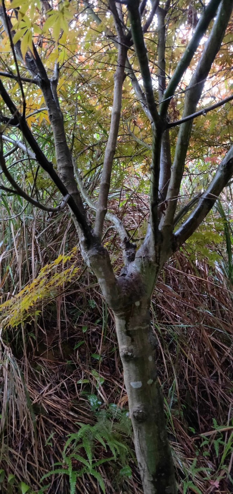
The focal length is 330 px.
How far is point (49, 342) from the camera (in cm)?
164.9
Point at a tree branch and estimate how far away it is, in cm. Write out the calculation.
Location: (110, 142)
Edges: (100, 240), (123, 46)
Size in the image = √((123 − 100)² + (240 − 46)²) = 195 px
True size ≈ 68.0 cm
Distance = focal length × true size ÷ size in the image = 330 × 68.0 ÷ 195 = 115.1 cm
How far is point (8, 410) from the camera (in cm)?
138.1
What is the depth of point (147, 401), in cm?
105.6
